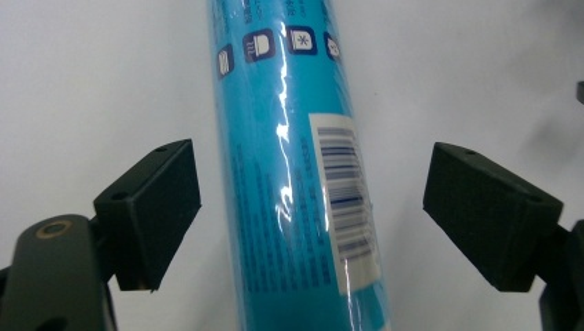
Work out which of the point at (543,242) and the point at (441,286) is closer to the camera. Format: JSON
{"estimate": "point at (543,242)"}

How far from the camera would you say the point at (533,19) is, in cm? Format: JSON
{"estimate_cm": 17.5}

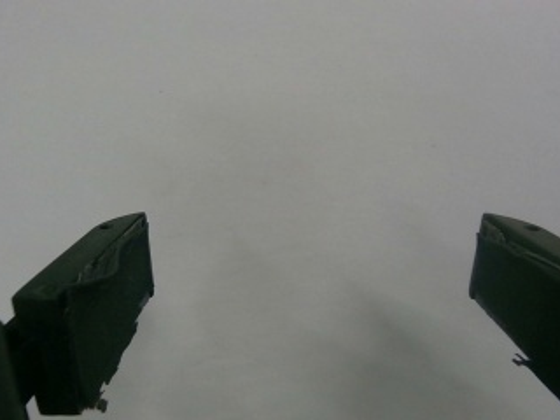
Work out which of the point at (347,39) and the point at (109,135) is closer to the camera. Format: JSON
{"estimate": "point at (109,135)"}

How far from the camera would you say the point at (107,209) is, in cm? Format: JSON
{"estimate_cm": 13.1}

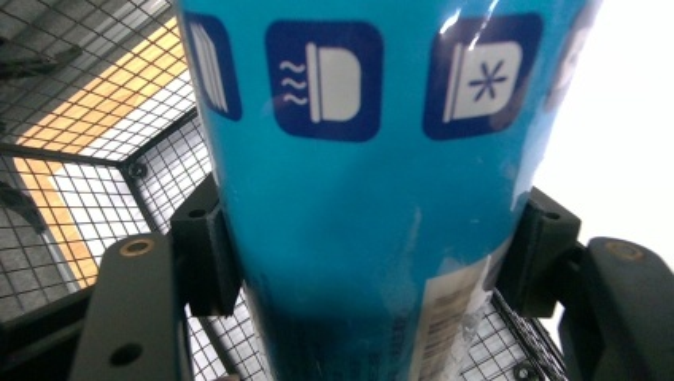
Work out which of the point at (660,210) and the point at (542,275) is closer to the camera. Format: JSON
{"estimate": "point at (542,275)"}

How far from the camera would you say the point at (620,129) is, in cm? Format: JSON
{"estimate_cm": 24.3}

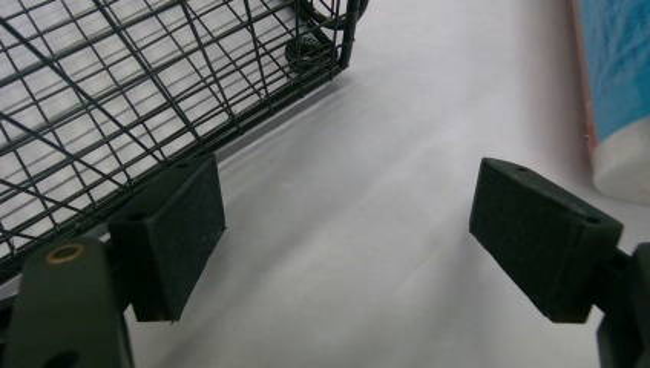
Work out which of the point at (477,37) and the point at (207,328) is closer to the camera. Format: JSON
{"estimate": "point at (207,328)"}

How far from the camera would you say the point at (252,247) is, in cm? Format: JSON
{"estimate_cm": 11.2}

